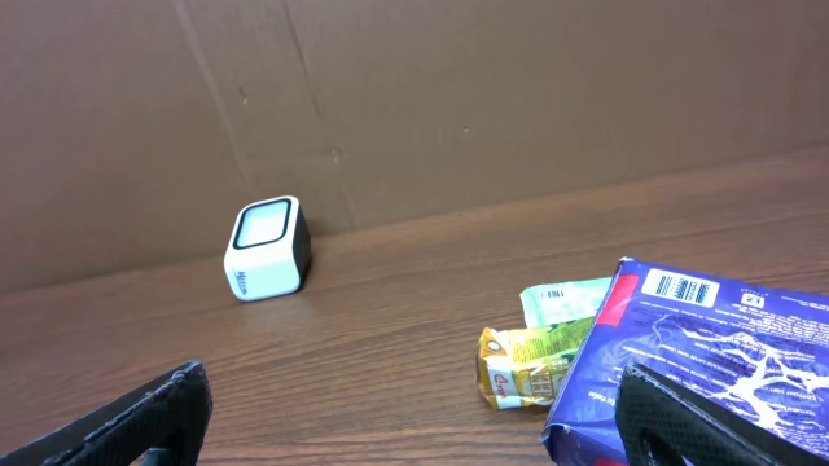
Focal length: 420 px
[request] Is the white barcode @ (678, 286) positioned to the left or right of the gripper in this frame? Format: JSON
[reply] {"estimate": "right"}
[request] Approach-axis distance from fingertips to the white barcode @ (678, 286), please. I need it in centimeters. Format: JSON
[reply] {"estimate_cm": 11.7}
